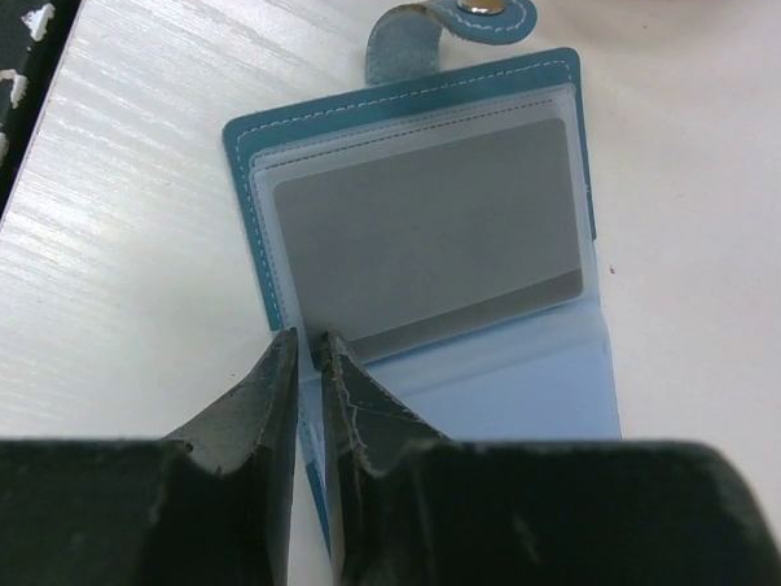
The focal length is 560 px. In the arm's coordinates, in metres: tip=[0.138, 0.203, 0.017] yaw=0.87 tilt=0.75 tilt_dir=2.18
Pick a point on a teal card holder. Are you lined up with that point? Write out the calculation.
Teal card holder: pixel (415, 187)
Spot straight below the gripper: (304, 334)
Offset right in the image: about 0.031 m
Offset up in the image: about 0.039 m
Image right, in the arm's axes = (cos(yaw), sin(yaw)) = (cos(0.87), sin(0.87)) = (0.645, 0.764)
Image up, in the arm's axes = (-sin(yaw), cos(yaw)) = (-0.764, 0.645)
Move = offset right * image right + offset up * image up = 0.031 * (0.645, 0.764) + 0.039 * (-0.764, 0.645) = (-0.010, 0.049) m
Goal = tip + move = (0.138, 0.203) + (-0.010, 0.049) = (0.128, 0.252) m
Distance to move = sqrt((-0.010)^2 + 0.049^2) = 0.050 m
Lined up (within 0.02 m)? 0.050 >= 0.02, so no
